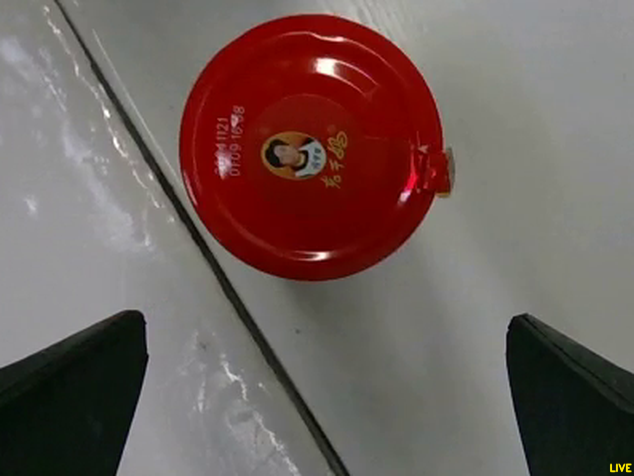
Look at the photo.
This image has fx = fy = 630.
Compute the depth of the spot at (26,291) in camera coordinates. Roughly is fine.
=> About 30 cm
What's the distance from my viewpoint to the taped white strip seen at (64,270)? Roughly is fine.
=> About 30 cm
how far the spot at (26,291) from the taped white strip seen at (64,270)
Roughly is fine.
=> About 2 cm
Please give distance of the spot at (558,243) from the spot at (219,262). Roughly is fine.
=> About 16 cm
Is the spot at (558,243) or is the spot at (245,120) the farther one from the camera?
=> The spot at (558,243)
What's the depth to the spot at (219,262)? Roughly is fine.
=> About 30 cm
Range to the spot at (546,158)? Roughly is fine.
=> About 28 cm
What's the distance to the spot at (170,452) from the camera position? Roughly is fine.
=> About 32 cm
